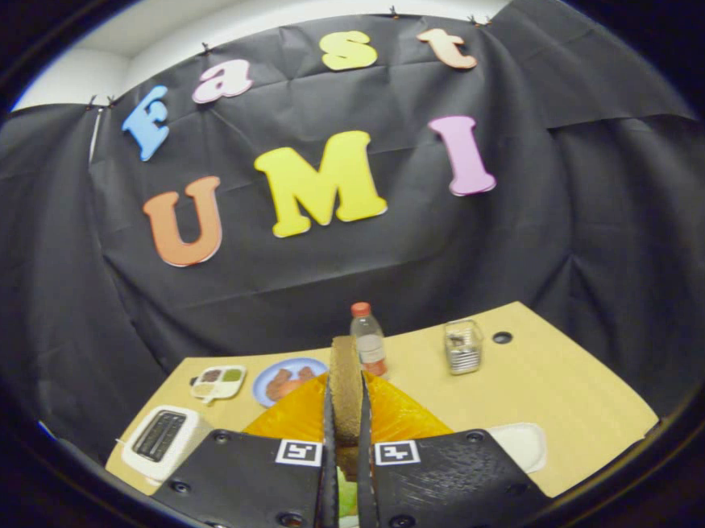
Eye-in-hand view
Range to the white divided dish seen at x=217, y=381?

~58.6 centimeters

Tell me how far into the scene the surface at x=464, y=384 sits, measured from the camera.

~46.0 centimeters

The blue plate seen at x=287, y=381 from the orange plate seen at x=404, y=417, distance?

~58.0 centimeters

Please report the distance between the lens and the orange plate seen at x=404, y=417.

~9.1 centimeters

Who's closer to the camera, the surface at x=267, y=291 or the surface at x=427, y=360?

the surface at x=427, y=360

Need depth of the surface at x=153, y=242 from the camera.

~74.3 centimeters

